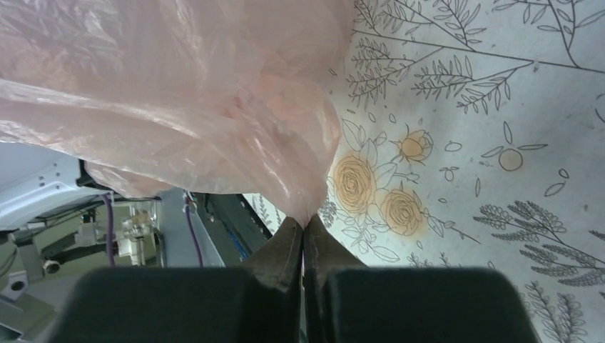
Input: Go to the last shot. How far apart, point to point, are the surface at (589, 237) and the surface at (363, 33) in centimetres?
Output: 14.8 centimeters.
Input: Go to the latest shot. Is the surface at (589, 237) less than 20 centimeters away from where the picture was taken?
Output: Yep.
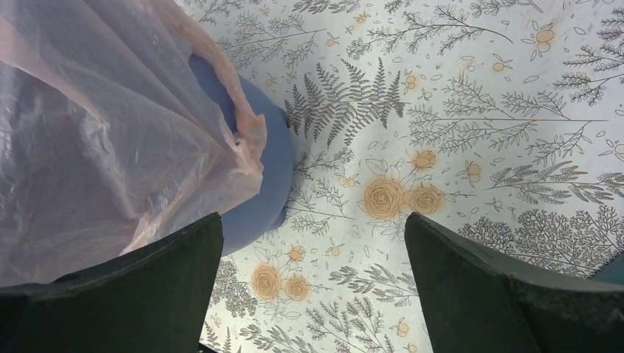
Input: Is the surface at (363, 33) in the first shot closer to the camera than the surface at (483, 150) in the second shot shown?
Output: Yep.
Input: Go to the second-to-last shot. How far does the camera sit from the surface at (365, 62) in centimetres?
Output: 18.7 centimeters.
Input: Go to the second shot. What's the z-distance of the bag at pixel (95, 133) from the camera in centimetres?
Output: 14.1 centimeters.
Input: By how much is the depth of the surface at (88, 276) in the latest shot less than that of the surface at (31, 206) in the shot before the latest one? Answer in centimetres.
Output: 37.5 centimeters.
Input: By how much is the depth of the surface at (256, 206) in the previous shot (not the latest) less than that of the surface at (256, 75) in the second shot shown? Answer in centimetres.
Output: 6.9 centimeters.
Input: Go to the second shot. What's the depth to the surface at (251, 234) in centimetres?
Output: 30.9 centimeters.
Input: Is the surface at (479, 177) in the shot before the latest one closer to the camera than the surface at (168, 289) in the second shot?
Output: Nope.
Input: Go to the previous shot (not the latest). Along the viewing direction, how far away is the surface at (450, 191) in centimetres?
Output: 15.1 centimeters.
